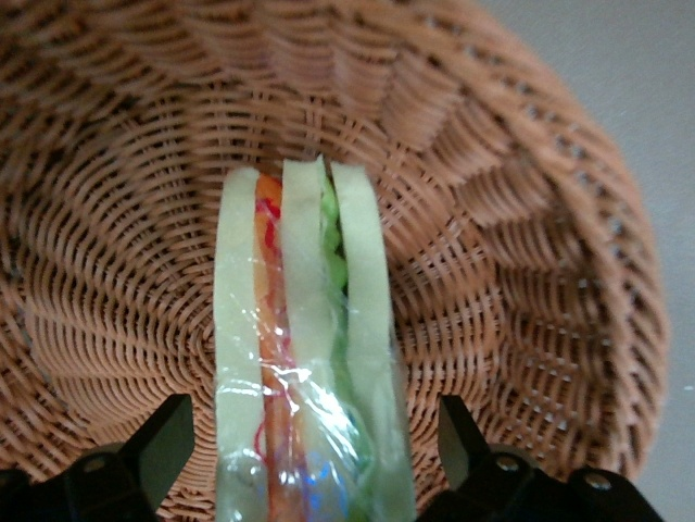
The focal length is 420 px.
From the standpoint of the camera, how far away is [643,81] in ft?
0.482

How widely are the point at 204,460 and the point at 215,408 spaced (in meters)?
0.134

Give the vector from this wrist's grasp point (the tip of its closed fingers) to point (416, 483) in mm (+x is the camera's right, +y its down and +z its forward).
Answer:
(46, 57, 49)

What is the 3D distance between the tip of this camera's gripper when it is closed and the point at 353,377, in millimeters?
59

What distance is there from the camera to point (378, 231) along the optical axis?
127 millimetres

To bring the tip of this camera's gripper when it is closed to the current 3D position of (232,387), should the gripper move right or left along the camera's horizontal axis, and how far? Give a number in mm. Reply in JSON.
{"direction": "left", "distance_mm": 19}

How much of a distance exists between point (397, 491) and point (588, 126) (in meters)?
0.103

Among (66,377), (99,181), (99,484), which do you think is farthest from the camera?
(66,377)

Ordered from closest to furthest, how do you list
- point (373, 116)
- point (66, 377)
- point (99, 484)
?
point (99, 484)
point (373, 116)
point (66, 377)

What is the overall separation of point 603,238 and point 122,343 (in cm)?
19.3

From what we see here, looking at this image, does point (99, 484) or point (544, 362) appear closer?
point (99, 484)

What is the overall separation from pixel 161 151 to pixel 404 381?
13.5 cm

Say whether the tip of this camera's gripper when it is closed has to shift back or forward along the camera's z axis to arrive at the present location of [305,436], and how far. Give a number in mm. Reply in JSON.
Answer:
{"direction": "back", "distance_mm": 59}

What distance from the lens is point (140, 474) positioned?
0.369 ft

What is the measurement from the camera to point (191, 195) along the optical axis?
16.1 centimetres

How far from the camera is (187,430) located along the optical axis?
0.475 feet

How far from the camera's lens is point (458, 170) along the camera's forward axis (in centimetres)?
13.9

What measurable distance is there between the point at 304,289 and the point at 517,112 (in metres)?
0.072

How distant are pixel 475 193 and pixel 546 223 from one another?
0.086 feet

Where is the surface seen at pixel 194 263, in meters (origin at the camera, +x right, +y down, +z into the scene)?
(-0.064, -0.001, 0.173)

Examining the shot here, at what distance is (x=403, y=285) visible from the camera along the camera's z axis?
0.546 ft

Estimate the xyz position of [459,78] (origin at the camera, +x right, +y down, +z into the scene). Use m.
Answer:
(0.027, -0.047, 0.105)

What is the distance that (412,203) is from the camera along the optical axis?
15.5 cm

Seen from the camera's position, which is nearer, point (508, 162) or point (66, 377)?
point (508, 162)

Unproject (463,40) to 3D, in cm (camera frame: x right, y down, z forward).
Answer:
(2.7, -5.4, 10.0)

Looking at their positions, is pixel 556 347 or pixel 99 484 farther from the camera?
pixel 556 347

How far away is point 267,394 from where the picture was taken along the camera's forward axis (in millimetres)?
108
